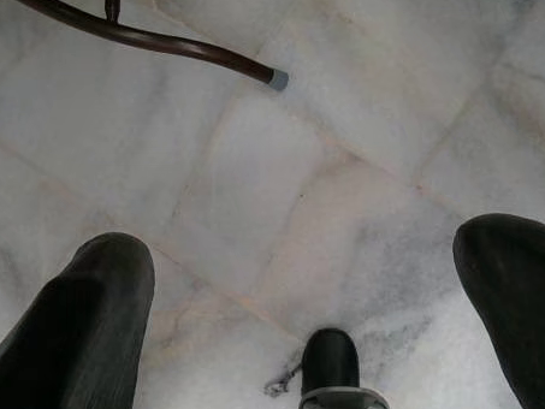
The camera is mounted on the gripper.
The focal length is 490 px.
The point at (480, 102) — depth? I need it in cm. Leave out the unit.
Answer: 65.8
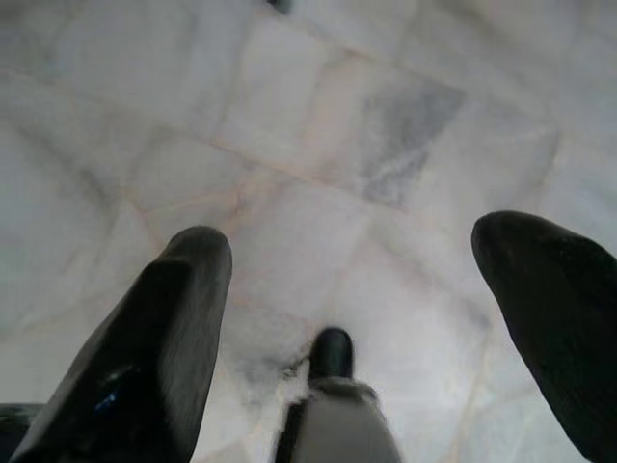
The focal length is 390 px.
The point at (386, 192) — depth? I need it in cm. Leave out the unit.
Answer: 66.1
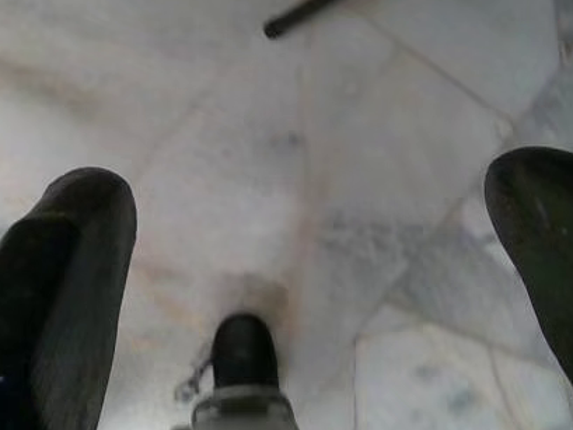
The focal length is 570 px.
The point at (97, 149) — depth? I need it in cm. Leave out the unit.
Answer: 66.3
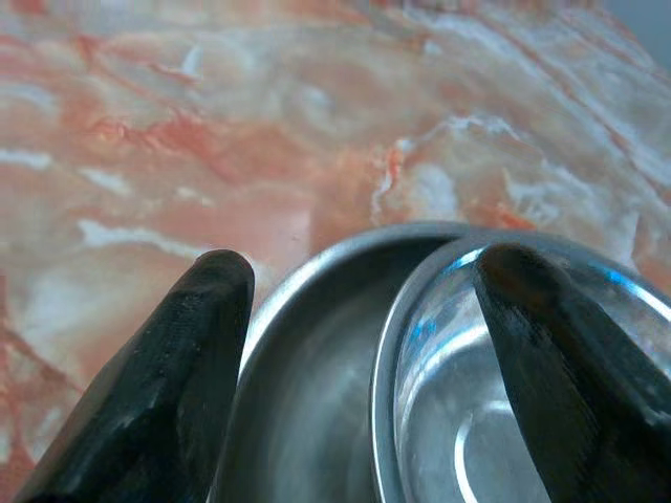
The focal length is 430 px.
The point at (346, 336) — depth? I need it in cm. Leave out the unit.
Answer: 15.7
